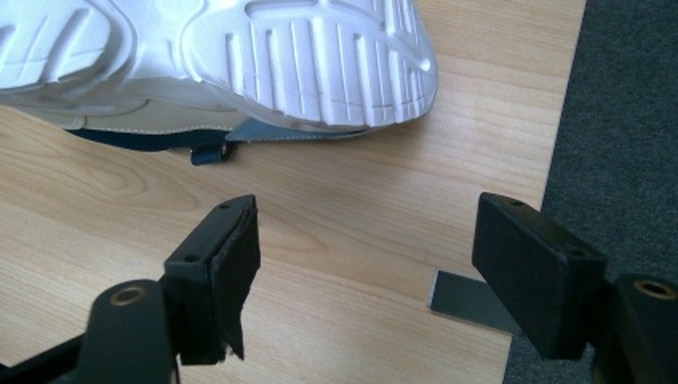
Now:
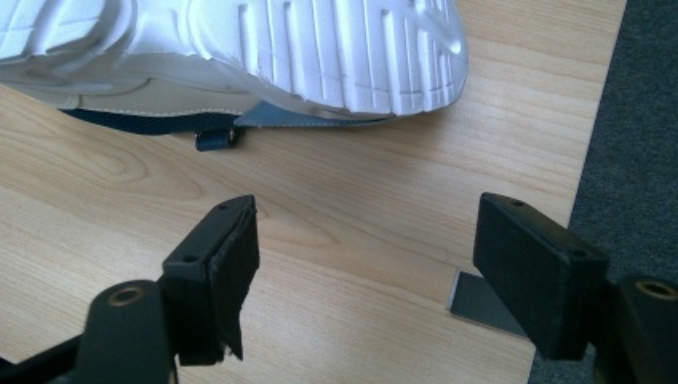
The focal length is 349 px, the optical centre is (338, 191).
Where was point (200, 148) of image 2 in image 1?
[195, 162]
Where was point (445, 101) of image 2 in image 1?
[415, 113]
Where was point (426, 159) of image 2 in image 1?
[404, 167]
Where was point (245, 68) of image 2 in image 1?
[232, 88]
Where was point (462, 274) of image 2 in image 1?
[441, 273]
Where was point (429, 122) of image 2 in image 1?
[406, 133]
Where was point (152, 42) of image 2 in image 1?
[150, 68]
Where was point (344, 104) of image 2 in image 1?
[321, 118]
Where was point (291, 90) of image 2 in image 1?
[273, 107]
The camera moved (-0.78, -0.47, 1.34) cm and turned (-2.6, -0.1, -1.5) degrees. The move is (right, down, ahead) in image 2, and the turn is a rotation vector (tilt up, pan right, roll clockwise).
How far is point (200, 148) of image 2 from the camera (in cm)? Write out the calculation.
Match in image 1: (195, 162)
Lens distortion: small
Without the rotation = (195, 162) rotated by (2.6, 0.1, 1.5) degrees = (196, 142)
Parallax in y = 142 − 148 = -6 px, too small to triangulate
Estimated depth ≈ 18.3 cm
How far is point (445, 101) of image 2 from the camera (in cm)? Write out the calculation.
Match in image 1: (415, 113)
Lens distortion: small
Without the rotation = (415, 113) rotated by (2.6, 0.1, 1.5) degrees = (419, 98)
Parallax in x = 419 − 445 = -26 px
Pixels from centre = 419 − 338 = 81 px
Depth = (focal length × move right − pixels from centre × move ahead) ÷ parallax = (349 × (-0.78) − 81 × 1.34) ÷ (-26) = (-272.22 − 108.54) ÷ (-26) = -380.76 ÷ (-26) = 14.6 cm
